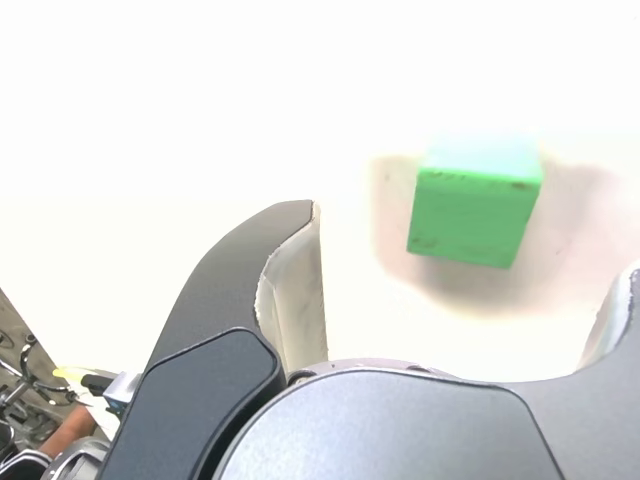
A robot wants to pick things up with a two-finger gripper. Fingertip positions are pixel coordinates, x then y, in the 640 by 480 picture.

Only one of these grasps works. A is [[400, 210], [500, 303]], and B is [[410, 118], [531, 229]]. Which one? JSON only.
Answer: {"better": "B", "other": "slips"}

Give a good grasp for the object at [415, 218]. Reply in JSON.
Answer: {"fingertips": [[394, 172], [547, 192]]}

